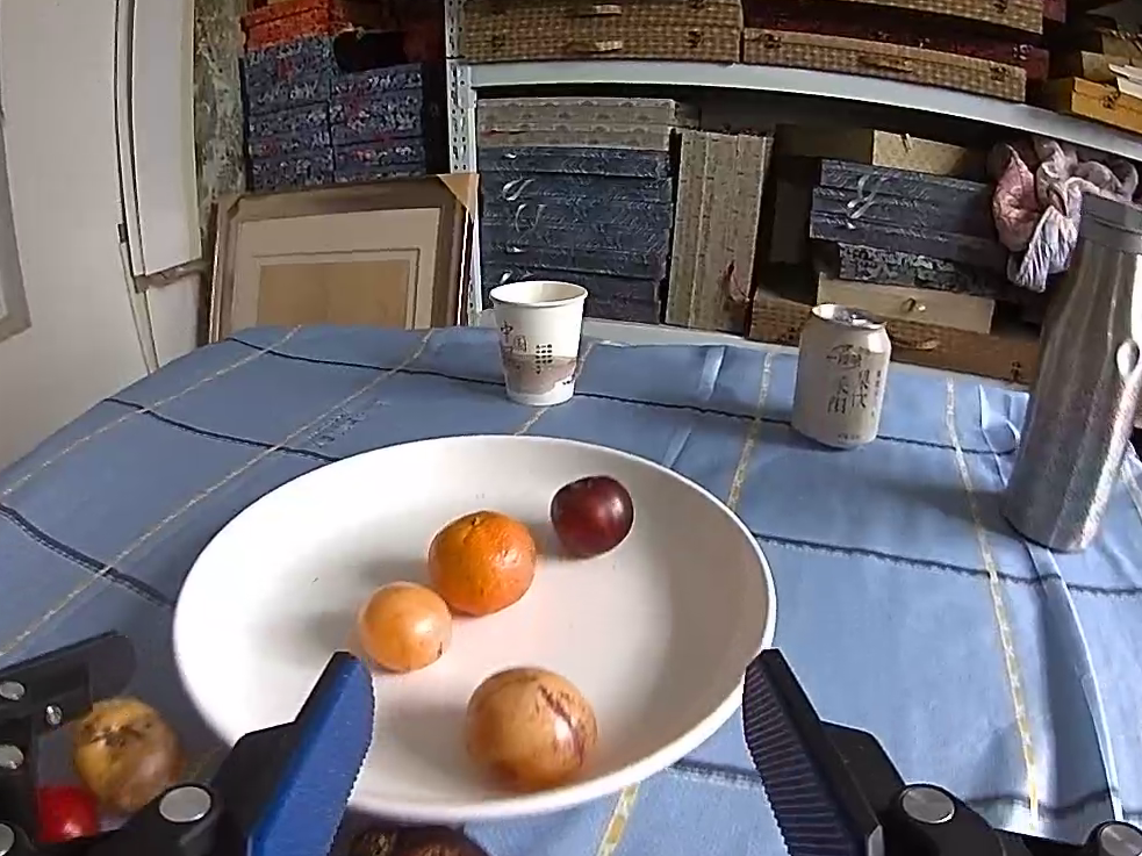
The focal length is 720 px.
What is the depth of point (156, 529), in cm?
38.9
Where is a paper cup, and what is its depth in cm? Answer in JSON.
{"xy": [540, 316], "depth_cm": 50.9}
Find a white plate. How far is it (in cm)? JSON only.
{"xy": [656, 625], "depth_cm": 31.2}
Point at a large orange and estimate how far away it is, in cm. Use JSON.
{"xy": [482, 562], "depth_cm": 29.9}
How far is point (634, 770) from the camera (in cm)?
20.5
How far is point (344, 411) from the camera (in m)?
0.540
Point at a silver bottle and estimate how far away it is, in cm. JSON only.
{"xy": [1094, 347], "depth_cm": 31.3}
